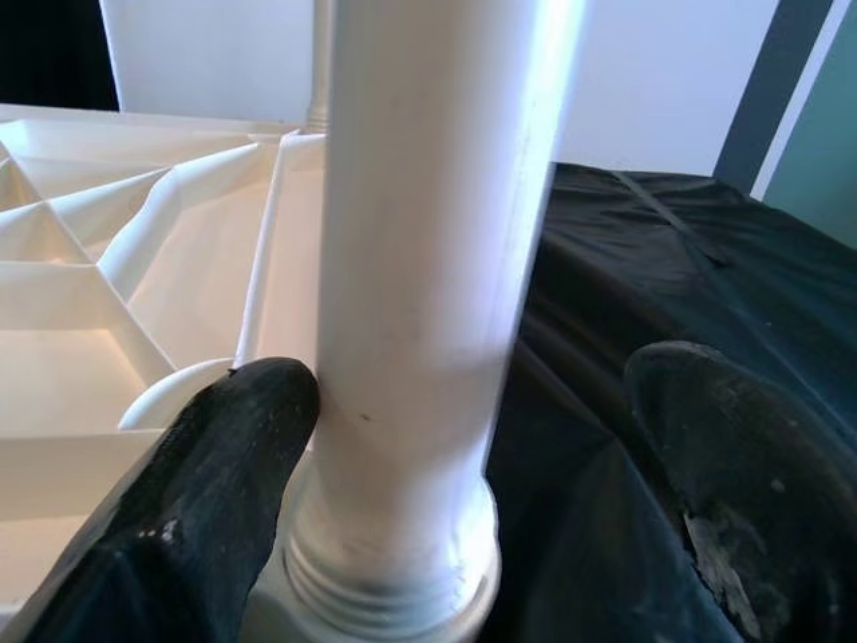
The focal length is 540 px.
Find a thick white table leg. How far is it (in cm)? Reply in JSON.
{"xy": [450, 86], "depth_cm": 6.8}
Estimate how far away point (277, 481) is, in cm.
8.2
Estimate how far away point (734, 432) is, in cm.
7.0
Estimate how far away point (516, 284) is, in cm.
8.8
